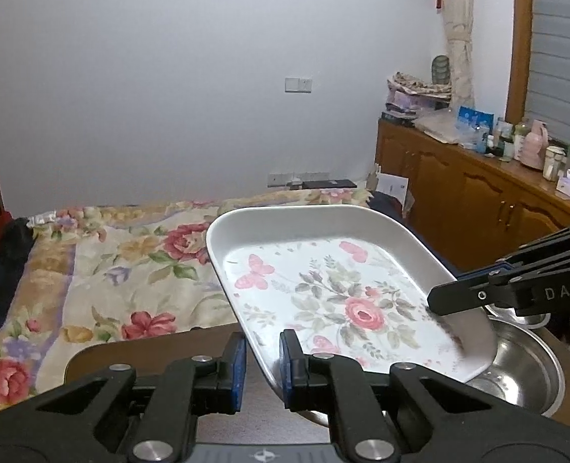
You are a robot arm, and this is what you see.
Estimate the camera's range to the surface at [361, 336].
18.9cm

Report the depth value at the surface at [369, 40].
211.4cm

Which is the closer of the two, the surface at [295, 400] or the surface at [566, 351]?
the surface at [295, 400]

